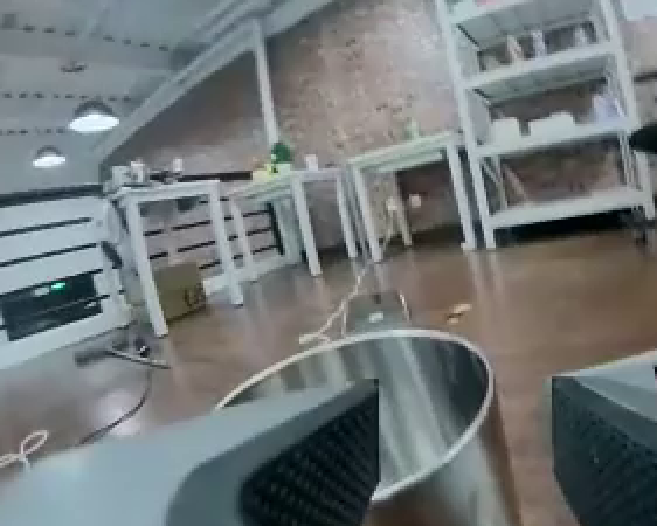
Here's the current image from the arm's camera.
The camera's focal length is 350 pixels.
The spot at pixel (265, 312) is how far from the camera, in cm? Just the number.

191.8

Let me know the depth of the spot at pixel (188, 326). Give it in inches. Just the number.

80.1

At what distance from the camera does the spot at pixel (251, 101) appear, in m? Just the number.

3.809

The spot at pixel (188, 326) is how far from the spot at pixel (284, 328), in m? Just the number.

0.759

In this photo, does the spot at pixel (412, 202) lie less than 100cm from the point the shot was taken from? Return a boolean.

false

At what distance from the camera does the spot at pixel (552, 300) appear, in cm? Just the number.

96.8

